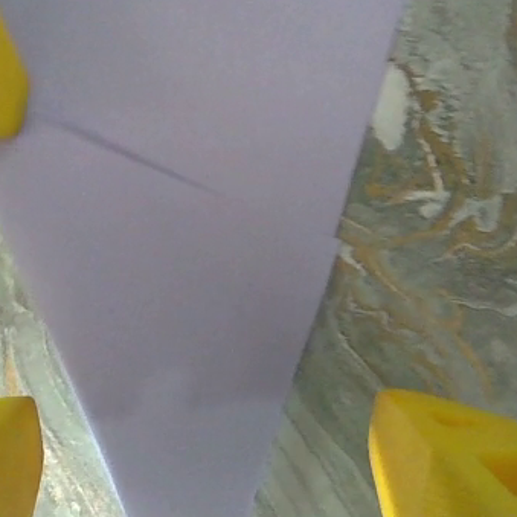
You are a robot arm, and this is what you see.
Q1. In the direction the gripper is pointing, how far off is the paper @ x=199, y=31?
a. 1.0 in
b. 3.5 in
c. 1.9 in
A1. b

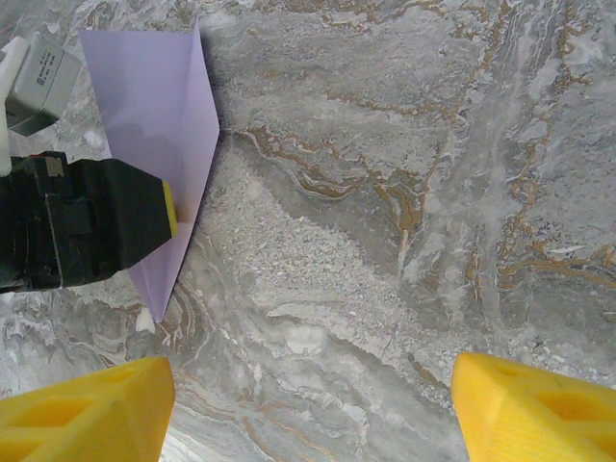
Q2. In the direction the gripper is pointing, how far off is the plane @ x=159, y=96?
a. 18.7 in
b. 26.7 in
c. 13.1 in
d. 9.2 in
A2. d

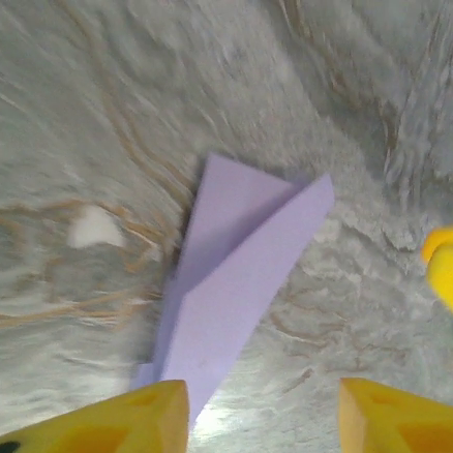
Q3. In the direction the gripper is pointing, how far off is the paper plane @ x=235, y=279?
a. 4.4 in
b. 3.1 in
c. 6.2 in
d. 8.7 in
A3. a

